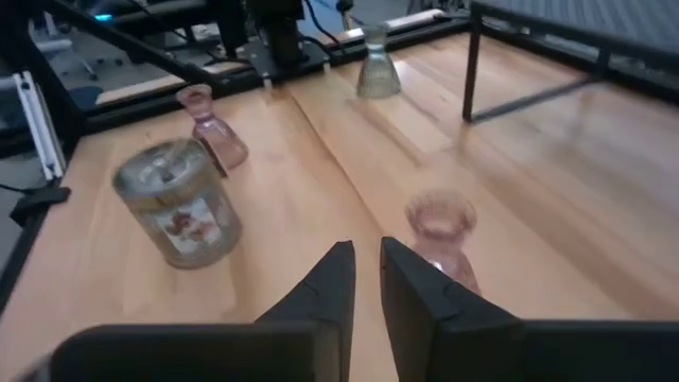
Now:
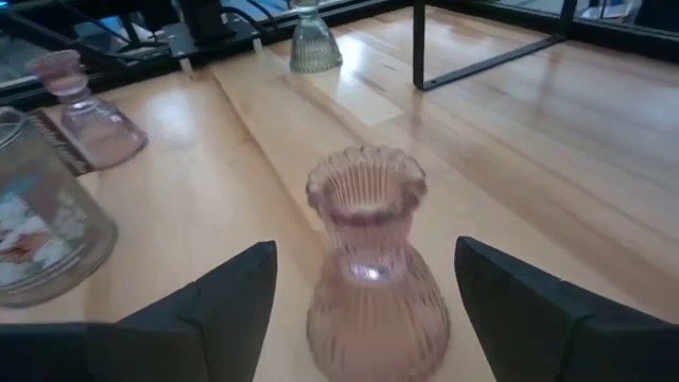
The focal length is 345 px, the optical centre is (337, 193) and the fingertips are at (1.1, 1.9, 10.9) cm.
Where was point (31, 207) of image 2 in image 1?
[208, 206]
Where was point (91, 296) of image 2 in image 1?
[233, 267]
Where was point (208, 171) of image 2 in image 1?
[300, 180]
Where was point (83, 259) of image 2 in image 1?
[226, 240]
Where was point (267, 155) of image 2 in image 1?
[345, 172]
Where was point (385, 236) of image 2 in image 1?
[448, 246]
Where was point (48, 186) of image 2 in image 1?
[215, 191]
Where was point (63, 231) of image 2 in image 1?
[219, 222]
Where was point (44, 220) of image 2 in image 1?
[212, 214]
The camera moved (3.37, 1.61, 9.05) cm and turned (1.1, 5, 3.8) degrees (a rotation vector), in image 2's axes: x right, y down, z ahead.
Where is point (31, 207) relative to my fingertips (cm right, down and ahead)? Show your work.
In image 1: (208, 206)
Lens distortion: small
Without the rotation = (208, 206) rotated by (-1.1, -5, -3.8) degrees = (174, 223)
Parallax in x = 174 - 31 = 143 px
Pixels from centre = 174 - 337 = -163 px
Depth = (focal length * move right - pixels from centre * move ahead) / parallax = (345 * 3.37 - (-163) * 9.05) / 143 = (1162.65 - (-1475.15)) / 143 = 2637.8 / 143 = 18.4 cm
Right of the camera ≈ -16.5 cm
Down from the camera ≈ 0.8 cm
From the fingertips = (right, down, depth) - fingertips = (-16.5, 0.8, 18.4) - (1.1, 1.9, 10.9) = (-17.6, -1.1, 7.5) cm
Between the fingers? no
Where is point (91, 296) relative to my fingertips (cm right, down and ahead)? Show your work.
In image 1: (233, 267)
Lens distortion: small
Without the rotation = (233, 267) rotated by (-1.1, -5, -3.8) degrees = (204, 284)
Parallax in x = 204 - 91 = 113 px
Pixels from centre = 204 - 337 = -133 px
Depth = (focal length * move right - pixels from centre * move ahead) / parallax = (345 * 3.37 - (-133) * 9.05) / 113 = (1162.65 - (-1203.65)) / 113 = 2366.3 / 113 = 20.9 cm
Right of the camera = (x - centre x) * depth / focal length = (91 - 337) * 20.9 / 345 = -14.9 cm
Down from the camera = (y - centre y) * depth / focal length = (296 - 193) * 20.9 / 345 = 6.2 cm
From the fingertips = (right, down, depth) - fingertips = (-14.9, 6.2, 20.9) - (1.1, 1.9, 10.9) = (-16.0, 4.3, 10.0) cm
Between the fingers? no
